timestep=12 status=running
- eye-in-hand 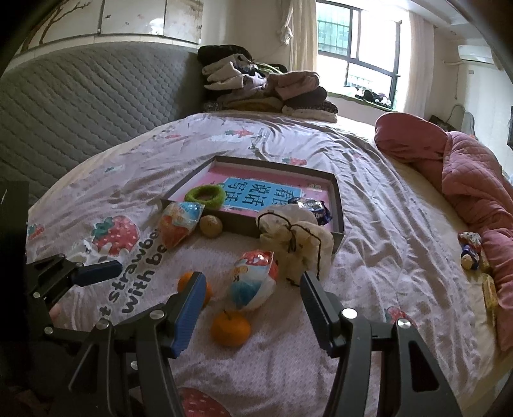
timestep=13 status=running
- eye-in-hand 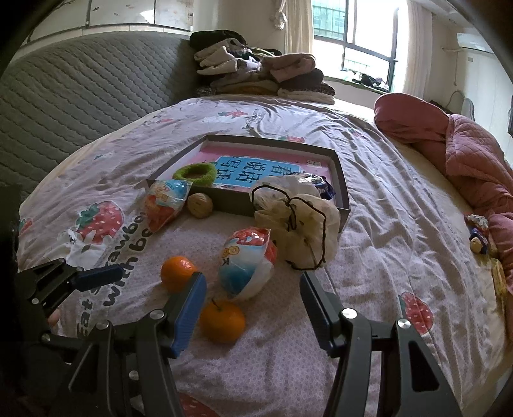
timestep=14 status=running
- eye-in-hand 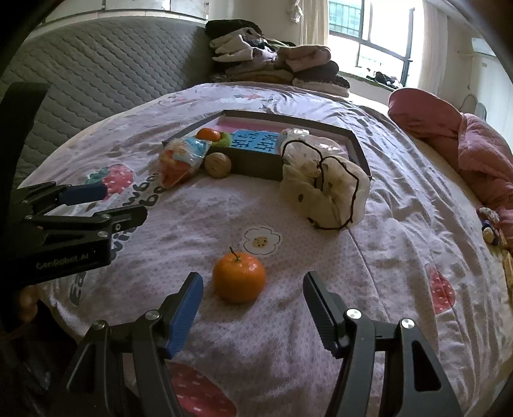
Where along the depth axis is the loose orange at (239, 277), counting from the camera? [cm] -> 12.7 cm
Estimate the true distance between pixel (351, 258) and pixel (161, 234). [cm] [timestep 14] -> 17.9 cm
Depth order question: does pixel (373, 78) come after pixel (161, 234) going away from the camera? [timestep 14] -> Yes
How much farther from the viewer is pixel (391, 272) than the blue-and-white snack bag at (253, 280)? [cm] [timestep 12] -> 6.0 cm
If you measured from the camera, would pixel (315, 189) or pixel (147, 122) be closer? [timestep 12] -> Pixel (315, 189)
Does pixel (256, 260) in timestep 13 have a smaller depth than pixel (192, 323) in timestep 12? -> No
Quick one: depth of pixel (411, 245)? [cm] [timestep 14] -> 16.1 cm
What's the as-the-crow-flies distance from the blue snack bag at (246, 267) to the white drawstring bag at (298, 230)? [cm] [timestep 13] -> 8.1 cm
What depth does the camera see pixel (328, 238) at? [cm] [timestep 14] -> 17.7 cm
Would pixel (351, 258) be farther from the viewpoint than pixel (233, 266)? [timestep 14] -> Yes
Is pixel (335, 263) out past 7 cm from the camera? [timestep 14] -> Yes
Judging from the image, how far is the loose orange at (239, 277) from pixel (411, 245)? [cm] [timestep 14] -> 18.3 cm
